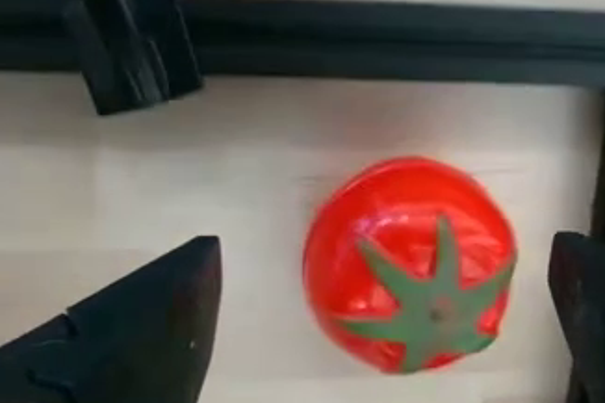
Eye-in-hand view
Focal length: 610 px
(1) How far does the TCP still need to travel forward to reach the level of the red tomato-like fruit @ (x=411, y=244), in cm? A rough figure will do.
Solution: 3
